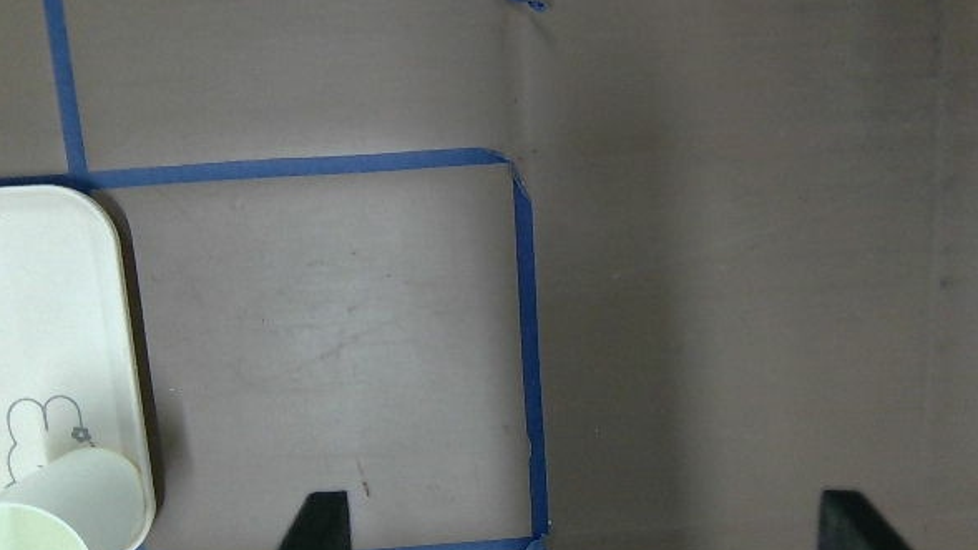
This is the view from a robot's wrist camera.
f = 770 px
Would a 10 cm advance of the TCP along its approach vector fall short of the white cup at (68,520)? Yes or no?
yes
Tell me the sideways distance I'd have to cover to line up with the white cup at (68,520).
23.8 cm to the left
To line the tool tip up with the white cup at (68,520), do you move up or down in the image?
down
